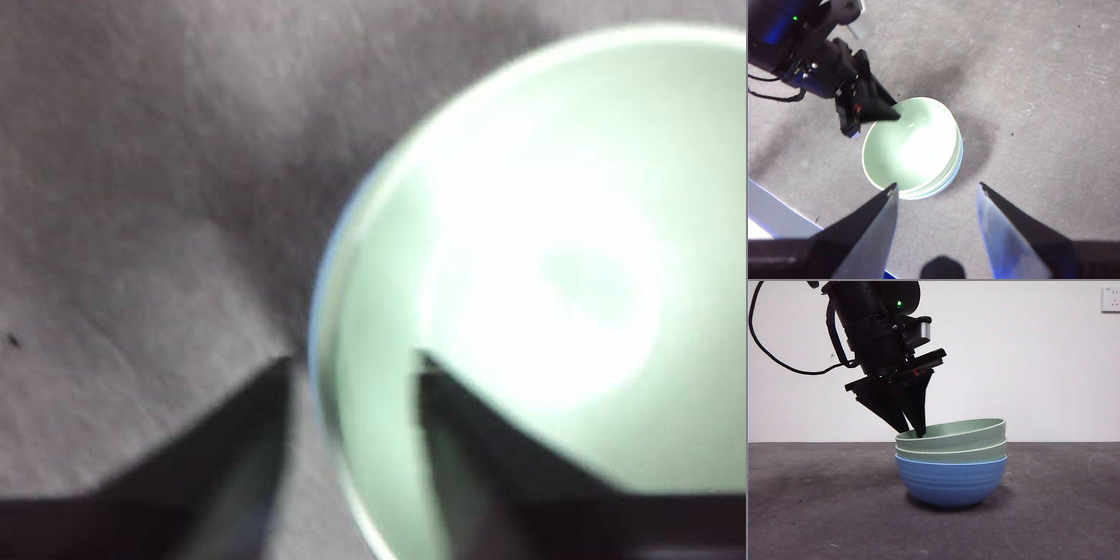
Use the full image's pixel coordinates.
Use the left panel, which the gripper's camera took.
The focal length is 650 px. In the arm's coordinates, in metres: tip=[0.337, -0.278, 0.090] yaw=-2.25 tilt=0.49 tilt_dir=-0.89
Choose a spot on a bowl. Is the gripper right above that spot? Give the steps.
Bowl: at (575, 282)
Where the gripper would land: (346, 365)
Offset right in the picture ≈ 0.078 m
Offset up in the picture ≈ 0.022 m
Picture right, in the arm's axes = (cos(yaw), sin(yaw)) = (cos(-2.25), sin(-2.25)) = (-0.628, -0.778)
Picture up, in the arm's axes = (-sin(yaw), cos(yaw)) = (0.778, -0.628)
Move = offset right × picture right + offset up × picture up = 0.078 × (-0.628, -0.778) + 0.022 × (0.778, -0.628) = (-0.032, -0.074) m
New position = tip + move = (0.337, -0.278) + (-0.032, -0.074) = (0.305, -0.352) m
Distance to move = √((-0.032)² + (-0.074)²) = 0.081 m
Lined up (within 0.02 m)? 0.081 ≥ 0.02, so no
